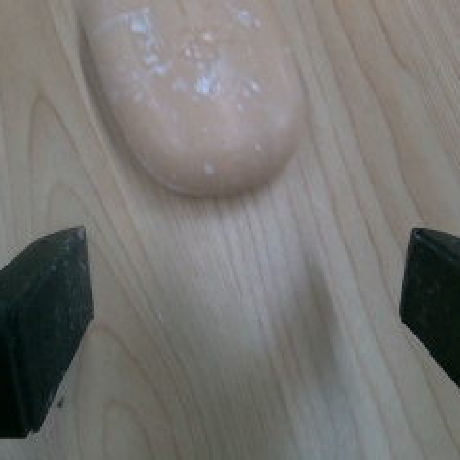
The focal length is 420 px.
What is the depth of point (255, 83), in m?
0.116
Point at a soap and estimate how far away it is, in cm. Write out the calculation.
Location: (198, 71)
Edges: (106, 97), (303, 97)
Size in pixels = 303 - 106 = 197 px
Real size ≈ 5.7 cm
Distance = focal length · real size / size in pixels = 420 · 5.7 / 197 = 12.2 cm
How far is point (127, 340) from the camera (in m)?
0.121
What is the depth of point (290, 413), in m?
0.122
